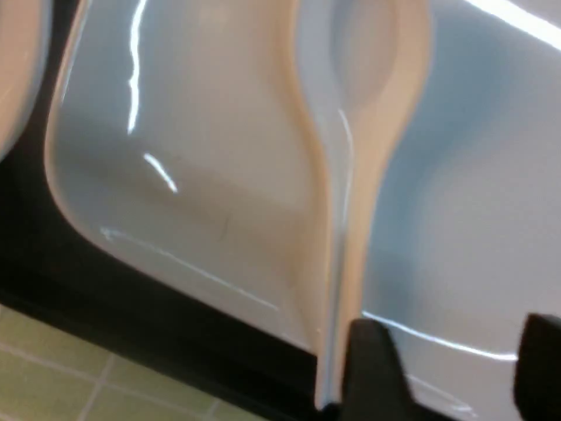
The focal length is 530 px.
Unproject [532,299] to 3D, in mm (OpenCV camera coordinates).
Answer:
(100, 35, 215)

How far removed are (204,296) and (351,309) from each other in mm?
58

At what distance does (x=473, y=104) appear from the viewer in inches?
7.52

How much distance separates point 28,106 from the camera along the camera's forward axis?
175 millimetres

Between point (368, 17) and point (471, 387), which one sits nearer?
point (368, 17)

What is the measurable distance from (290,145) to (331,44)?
0.036 m

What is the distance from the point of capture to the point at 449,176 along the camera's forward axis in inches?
7.74

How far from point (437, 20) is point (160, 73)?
9.5 centimetres

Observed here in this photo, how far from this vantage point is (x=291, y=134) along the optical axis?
0.617 ft

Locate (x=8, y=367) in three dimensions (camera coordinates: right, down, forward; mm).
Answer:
(-114, 66, 218)

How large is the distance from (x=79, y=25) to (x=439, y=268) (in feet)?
0.508

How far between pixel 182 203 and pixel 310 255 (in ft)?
0.170

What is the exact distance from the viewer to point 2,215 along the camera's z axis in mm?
196

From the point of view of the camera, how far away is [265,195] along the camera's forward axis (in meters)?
0.194

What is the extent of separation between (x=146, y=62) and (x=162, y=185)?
0.043 m

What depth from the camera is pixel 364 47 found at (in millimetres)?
183

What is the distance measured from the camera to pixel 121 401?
0.225m

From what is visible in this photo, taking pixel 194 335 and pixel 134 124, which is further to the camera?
pixel 194 335

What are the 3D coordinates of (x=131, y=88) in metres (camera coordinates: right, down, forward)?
(-0.051, -0.041, 0.179)

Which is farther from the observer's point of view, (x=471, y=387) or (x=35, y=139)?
(x=471, y=387)

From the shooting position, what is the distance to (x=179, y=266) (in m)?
0.203
